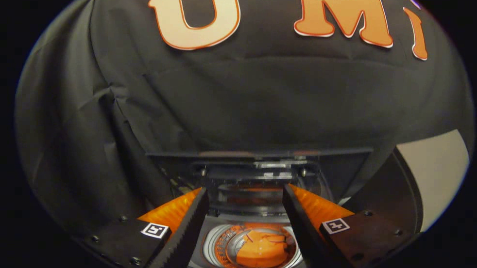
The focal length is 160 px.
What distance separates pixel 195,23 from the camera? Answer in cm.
Approximately 34.7 centimeters.
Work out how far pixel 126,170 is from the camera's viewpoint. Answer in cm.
Approximately 56.5 centimeters.
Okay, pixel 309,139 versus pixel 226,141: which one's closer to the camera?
Pixel 309,139.
